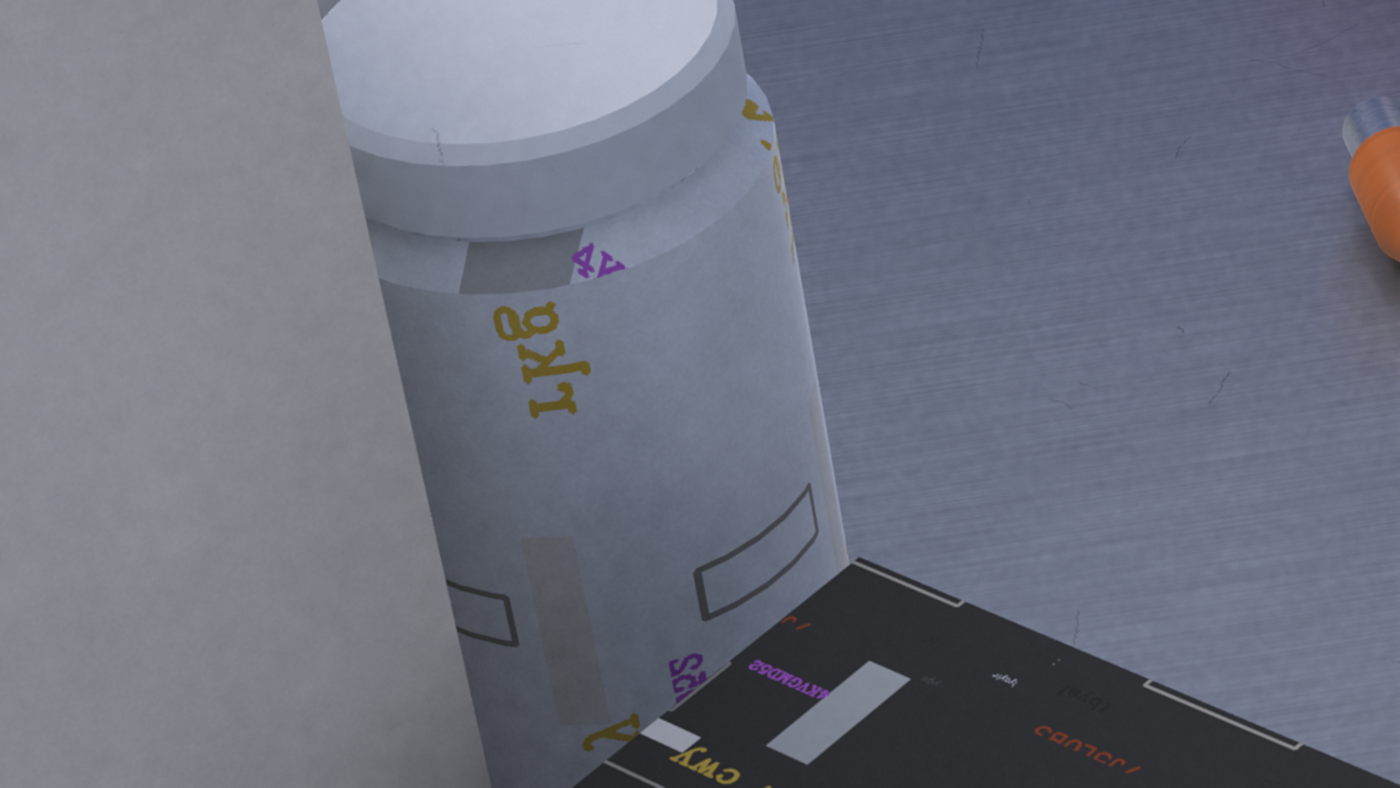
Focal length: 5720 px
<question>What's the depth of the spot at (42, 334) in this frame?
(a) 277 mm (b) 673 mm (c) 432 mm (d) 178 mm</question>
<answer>b</answer>
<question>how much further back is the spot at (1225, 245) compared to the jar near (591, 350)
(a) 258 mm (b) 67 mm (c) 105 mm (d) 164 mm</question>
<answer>d</answer>
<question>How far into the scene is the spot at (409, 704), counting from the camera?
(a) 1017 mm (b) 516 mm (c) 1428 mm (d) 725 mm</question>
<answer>d</answer>
